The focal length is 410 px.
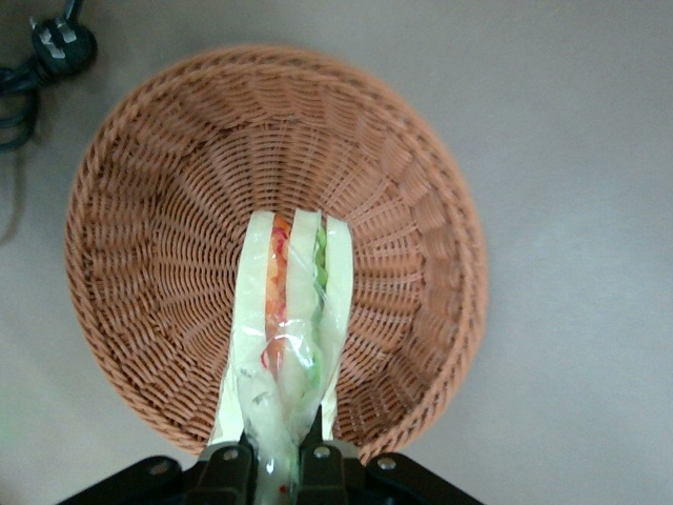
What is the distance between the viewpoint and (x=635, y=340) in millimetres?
284

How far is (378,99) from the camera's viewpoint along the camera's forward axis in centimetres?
23.7

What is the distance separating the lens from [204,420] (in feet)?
1.003

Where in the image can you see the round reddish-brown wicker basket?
[158,209]

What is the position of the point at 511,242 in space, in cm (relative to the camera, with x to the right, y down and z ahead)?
(12.2, -1.1, 28.8)

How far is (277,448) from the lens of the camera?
0.123m

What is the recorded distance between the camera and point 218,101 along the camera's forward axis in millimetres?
271

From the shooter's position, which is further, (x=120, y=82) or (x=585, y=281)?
(x=120, y=82)

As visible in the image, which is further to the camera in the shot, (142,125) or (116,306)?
(116,306)

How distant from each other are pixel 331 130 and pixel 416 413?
197 millimetres

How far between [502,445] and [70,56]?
1.426ft

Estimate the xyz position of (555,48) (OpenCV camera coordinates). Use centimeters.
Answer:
(14.1, -13.6, 26.4)

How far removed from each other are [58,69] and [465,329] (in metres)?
0.342

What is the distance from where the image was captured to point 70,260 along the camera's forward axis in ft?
0.949

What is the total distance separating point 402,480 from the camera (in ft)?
0.327

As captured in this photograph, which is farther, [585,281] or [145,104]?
[585,281]

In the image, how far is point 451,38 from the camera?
27.3cm

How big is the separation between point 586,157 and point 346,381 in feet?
0.757
